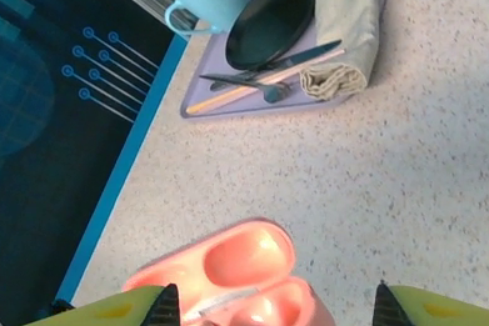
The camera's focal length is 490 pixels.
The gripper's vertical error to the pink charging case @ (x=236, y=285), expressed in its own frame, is 4 centimeters down.
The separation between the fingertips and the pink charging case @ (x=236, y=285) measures 6 centimeters.
